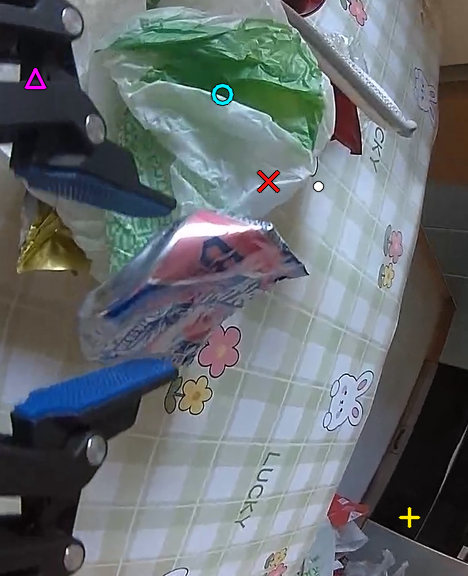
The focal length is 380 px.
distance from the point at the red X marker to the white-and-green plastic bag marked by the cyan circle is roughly 4.2 centimetres
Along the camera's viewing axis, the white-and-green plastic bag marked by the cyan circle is 14.0 centimetres out.
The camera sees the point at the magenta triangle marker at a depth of 6.4 centimetres.
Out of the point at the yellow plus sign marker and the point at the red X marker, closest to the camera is the point at the red X marker.
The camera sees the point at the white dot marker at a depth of 33.2 centimetres.
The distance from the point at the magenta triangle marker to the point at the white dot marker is 29.8 centimetres.
